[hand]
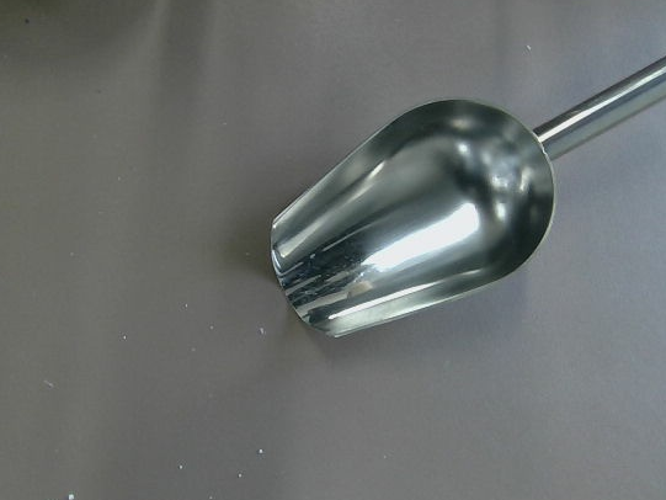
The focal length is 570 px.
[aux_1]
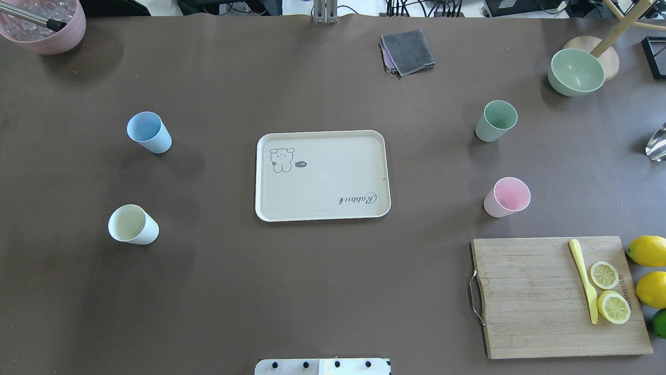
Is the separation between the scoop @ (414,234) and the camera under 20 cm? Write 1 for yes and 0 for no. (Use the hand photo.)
0
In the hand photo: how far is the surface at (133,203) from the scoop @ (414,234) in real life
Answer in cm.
approximately 15.9 cm
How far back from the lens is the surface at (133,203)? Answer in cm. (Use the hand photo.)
approximately 32.1 cm
